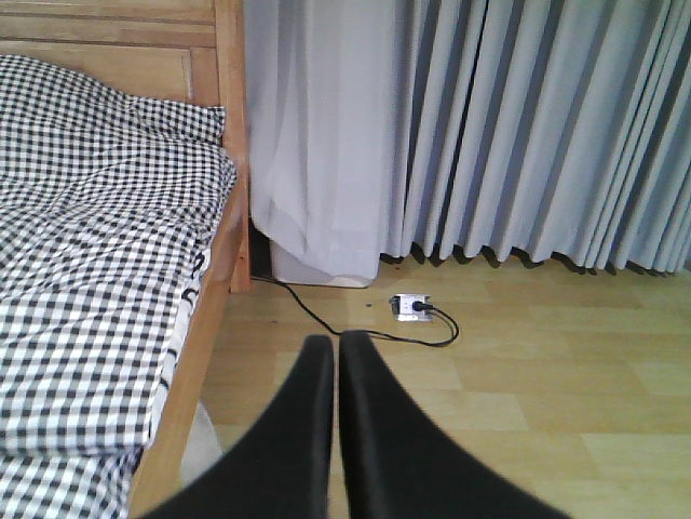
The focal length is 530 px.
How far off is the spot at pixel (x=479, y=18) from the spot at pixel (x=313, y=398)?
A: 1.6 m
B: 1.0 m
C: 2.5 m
A
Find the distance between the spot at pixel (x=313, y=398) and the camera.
0.1 m.
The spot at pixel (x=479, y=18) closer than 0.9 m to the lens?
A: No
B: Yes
A
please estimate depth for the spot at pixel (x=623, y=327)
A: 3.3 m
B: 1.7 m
B
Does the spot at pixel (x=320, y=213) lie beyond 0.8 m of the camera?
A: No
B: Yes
B
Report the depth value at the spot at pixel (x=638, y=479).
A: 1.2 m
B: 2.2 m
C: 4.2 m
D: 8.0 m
A
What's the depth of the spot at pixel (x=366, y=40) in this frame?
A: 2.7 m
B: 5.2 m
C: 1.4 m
C
